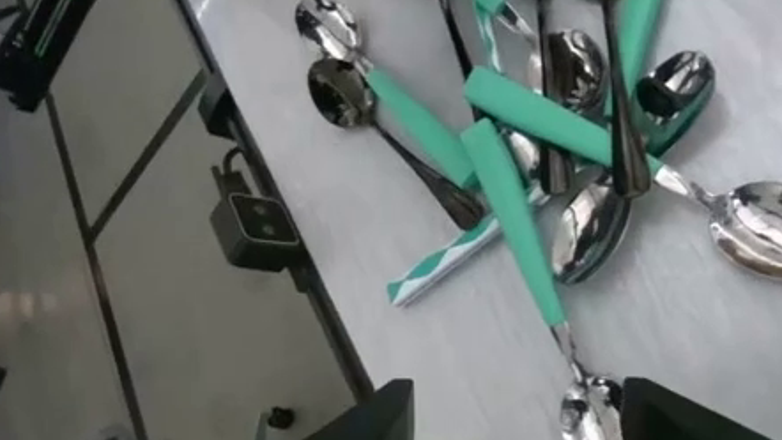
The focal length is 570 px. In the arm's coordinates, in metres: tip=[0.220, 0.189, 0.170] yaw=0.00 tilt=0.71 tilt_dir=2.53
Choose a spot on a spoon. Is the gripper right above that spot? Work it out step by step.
Spoon: pixel (590, 403)
Where the gripper would land: (713, 352)
Gap right in the picture ≈ -0.051 m
Gap up in the picture ≈ -0.025 m
Picture right, in the arm's axes = (cos(yaw), sin(yaw)) = (cos(0.00), sin(0.00)) = (1.000, 0.000)
Picture up, in the arm's axes = (-sin(yaw), cos(yaw)) = (0.000, 1.000)
Move = gap right * picture right + gap up * picture up = -0.051 * (1.000, 0.000) + (-0.025) * (0.000, 1.000) = (-0.051, -0.025) m
New position = tip + move = (0.220, 0.189) + (-0.051, -0.025) = (0.169, 0.164) m
Distance to move = sqrt((-0.051)^2 + (-0.025)^2) = 0.057 m
Lined up (within 0.02 m)? 0.057 >= 0.02, so no
